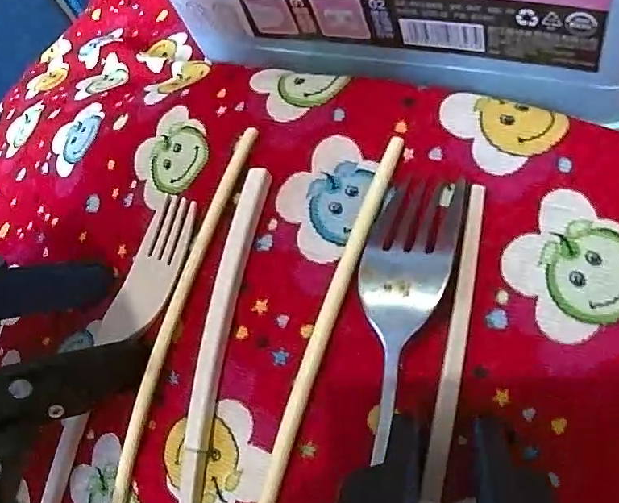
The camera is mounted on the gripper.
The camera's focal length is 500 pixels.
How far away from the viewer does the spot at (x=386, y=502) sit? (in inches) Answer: Approx. 3.2 inches.
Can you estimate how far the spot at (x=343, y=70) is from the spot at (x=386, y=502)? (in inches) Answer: Approx. 5.6 inches.
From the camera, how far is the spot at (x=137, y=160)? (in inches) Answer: Approx. 7.6 inches.
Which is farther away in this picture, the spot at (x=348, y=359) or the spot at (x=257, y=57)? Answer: The spot at (x=257, y=57).
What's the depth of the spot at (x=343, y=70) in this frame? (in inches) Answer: Approx. 6.7 inches.
